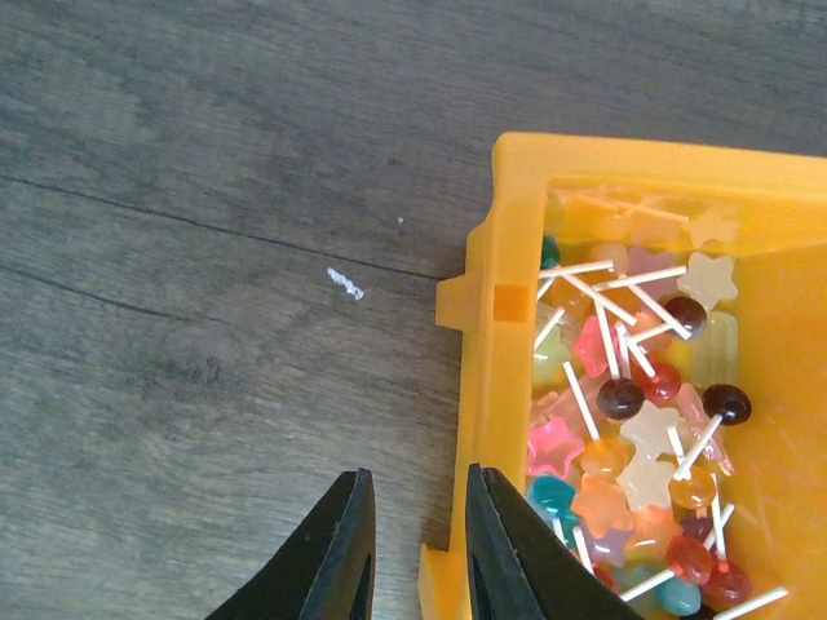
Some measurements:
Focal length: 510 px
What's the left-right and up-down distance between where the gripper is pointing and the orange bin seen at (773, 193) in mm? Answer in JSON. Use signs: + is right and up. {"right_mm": 75, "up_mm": 50}
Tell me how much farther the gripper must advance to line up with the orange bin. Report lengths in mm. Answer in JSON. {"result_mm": 36}
